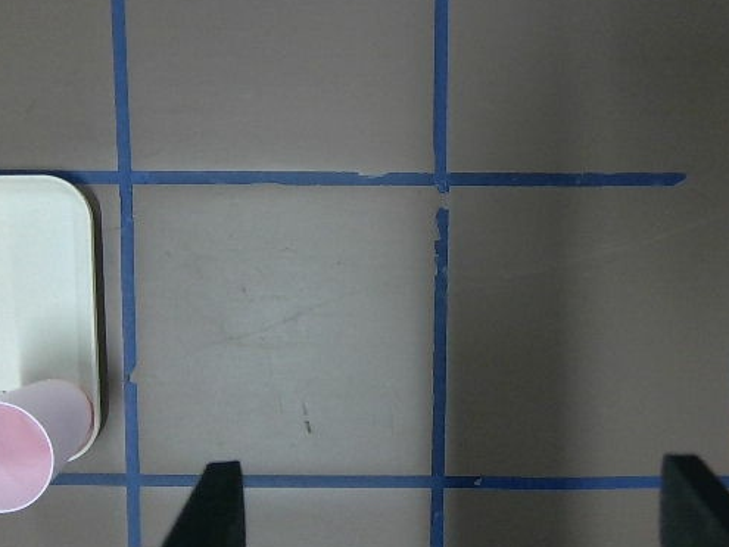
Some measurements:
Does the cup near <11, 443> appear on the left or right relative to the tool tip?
Left.
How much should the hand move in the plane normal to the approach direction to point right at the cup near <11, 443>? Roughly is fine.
29 centimetres to the left, 13 centimetres down.
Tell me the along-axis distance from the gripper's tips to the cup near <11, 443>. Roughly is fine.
31 centimetres.
